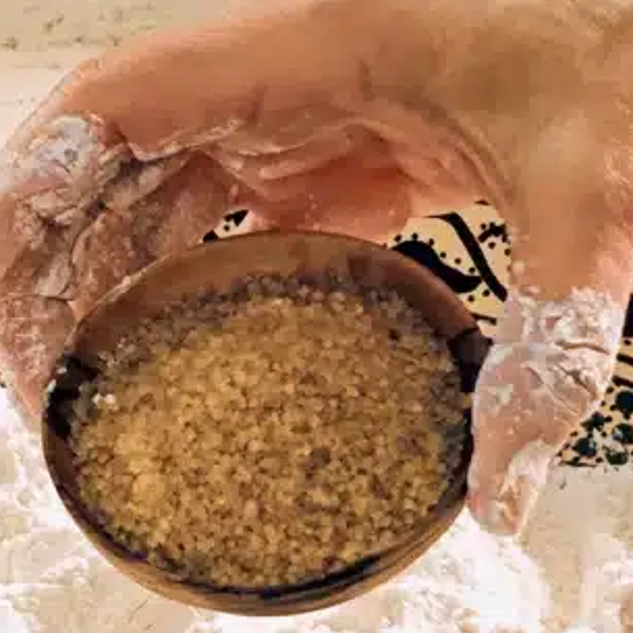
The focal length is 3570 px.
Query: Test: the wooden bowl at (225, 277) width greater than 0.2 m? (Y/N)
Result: N.
